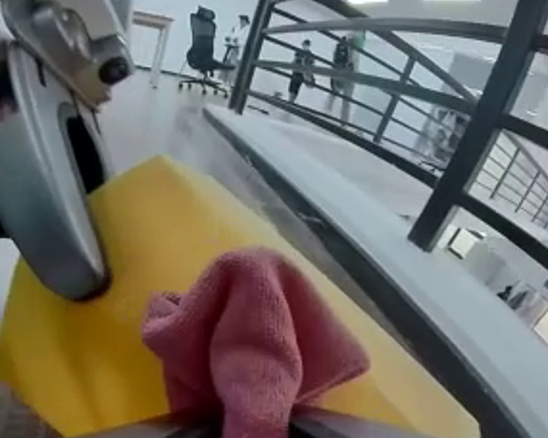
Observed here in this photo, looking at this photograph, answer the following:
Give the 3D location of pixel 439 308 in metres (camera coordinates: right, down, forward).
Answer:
(0.282, 0.144, 0.442)

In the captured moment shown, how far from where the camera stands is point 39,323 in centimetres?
10.1

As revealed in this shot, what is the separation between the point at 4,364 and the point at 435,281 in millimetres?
613

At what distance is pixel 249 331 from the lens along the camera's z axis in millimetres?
89

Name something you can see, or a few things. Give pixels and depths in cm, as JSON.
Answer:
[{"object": "yellow bin", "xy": [106, 296], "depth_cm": 10.4}, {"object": "cloth", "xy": [241, 335], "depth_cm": 8.9}]

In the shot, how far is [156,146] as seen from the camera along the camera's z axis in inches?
42.04

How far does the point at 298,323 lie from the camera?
0.100 m

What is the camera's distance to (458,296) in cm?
49.3

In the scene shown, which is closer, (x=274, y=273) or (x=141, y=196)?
(x=274, y=273)

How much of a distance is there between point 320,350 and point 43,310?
121mm

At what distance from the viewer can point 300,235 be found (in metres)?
0.722

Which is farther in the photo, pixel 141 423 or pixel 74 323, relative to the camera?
pixel 74 323

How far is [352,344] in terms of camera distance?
105 mm

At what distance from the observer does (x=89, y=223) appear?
4.12 inches

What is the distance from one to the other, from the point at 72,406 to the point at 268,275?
103mm

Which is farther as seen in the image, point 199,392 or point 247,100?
point 247,100

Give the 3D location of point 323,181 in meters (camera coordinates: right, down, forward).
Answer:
(0.152, -0.115, 0.886)

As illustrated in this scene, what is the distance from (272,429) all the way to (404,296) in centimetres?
48.2
